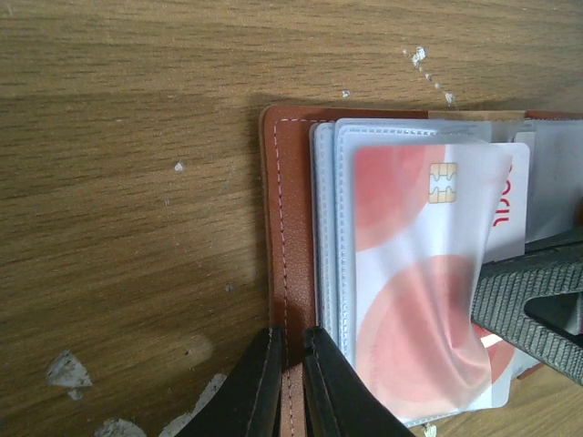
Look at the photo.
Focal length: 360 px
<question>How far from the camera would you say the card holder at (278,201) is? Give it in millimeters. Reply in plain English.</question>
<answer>From the viewpoint of this photo, the card holder at (278,201) is 92 millimeters away.</answer>
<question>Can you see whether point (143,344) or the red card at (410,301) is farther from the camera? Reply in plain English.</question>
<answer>Ranking point (143,344) and the red card at (410,301) by depth, the farther comes out as the red card at (410,301).</answer>
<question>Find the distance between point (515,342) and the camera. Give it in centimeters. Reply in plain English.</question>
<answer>Looking through the camera, point (515,342) is about 10.4 centimeters away.</answer>
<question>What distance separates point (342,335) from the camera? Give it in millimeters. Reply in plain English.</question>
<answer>The range from the camera to point (342,335) is 97 millimeters.</answer>
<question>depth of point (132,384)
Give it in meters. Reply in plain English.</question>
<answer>Point (132,384) appears at a camera distance of 0.082 meters.</answer>
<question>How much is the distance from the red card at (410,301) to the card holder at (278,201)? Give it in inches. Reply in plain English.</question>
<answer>distance from the red card at (410,301) to the card holder at (278,201) is roughly 1.9 inches</answer>
